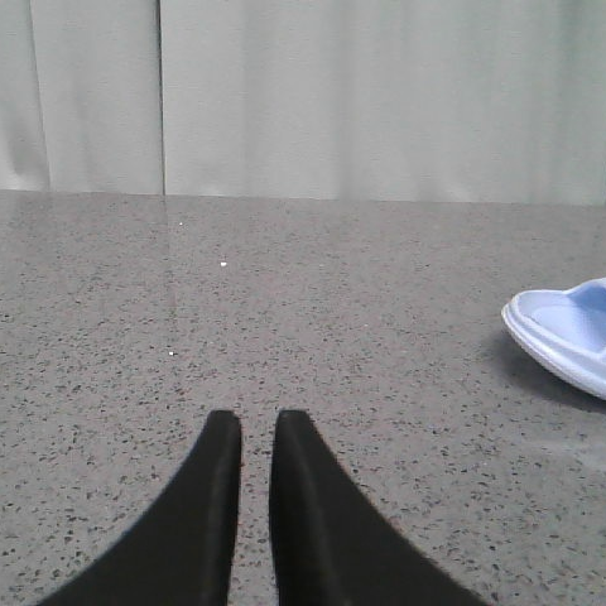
Q1. Based on this wrist cam shot, is the slipper at x=600, y=341 left of where the TCP is now?
A) No
B) Yes
A1. A

Q2. What is the remaining forward travel for the fingers to reach the slipper at x=600, y=341?
A) 16.4 centimeters
B) 29.7 centimeters
C) 5.0 centimeters
D) 9.0 centimeters
A2. A

